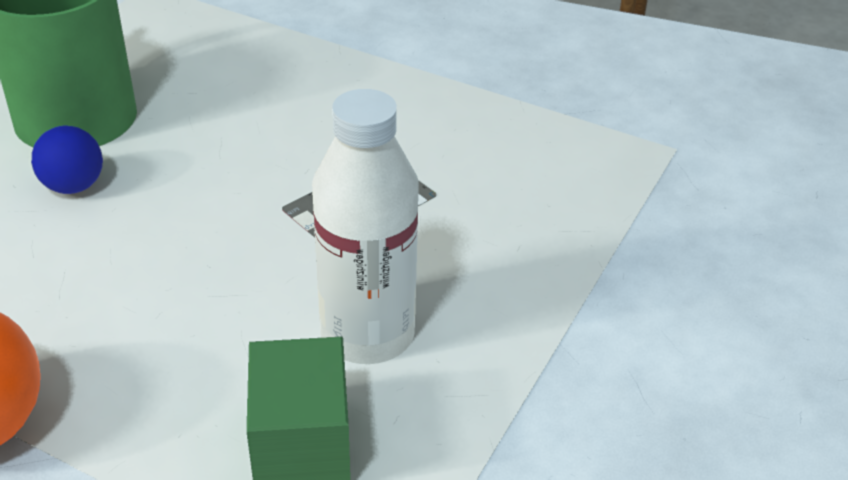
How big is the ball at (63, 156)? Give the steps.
True size ≈ 4.2 cm
Edges: (42, 135), (91, 184)
Size in pixels = √((91 − 42)² + (184 − 135)²) = 69 px
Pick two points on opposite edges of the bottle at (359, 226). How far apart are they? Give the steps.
True size ≈ 5.1 cm
Edges: (314, 226), (417, 226)
Size in pixels = 417 − 314 = 103 px
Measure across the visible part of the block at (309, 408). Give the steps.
True size ≈ 4.6 cm
Edges: (247, 411), (347, 407)
Size in pixels = √((347 − 247)² + (411 − 407)²) = 100 px
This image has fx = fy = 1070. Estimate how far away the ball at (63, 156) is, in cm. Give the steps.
Distance = focal length × true size / size in pixels = 1070 × 4.2 / 69 = 65.1 cm
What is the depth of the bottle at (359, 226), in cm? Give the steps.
Distance = focal length × true size / size in pixels = 1070 × 5.1 / 103 = 53.0 cm
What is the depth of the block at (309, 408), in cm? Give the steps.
Distance = focal length × true size / size in pixels = 1070 × 4.6 / 100 = 49.2 cm
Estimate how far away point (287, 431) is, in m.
0.487
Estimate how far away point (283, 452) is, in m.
0.496
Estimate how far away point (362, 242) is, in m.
0.522
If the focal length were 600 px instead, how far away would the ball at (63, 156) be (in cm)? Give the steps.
Distance = focal length × true size / size in pixels = 600 × 4.2 / 69 = 36.5 cm
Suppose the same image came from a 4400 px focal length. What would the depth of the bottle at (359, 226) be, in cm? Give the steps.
Distance = focal length × true size / size in pixels = 4400 × 5.1 / 103 = 217.9 cm
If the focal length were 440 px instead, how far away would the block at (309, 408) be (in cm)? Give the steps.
Distance = focal length × true size / size in pixels = 440 × 4.6 / 100 = 20.2 cm
